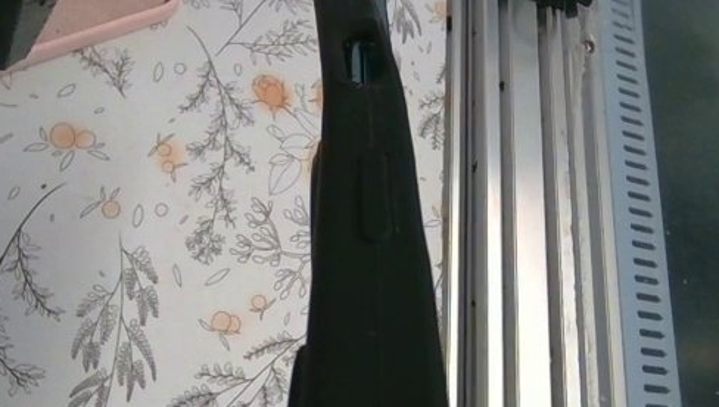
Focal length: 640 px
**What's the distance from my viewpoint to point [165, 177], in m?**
0.311 m.

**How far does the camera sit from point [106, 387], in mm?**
Maybe 269 mm.

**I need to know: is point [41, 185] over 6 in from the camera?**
yes

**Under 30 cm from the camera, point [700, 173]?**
no

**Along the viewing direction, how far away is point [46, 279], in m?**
Roughly 0.276 m from the viewpoint.

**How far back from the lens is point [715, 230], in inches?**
Approximately 16.7 in.

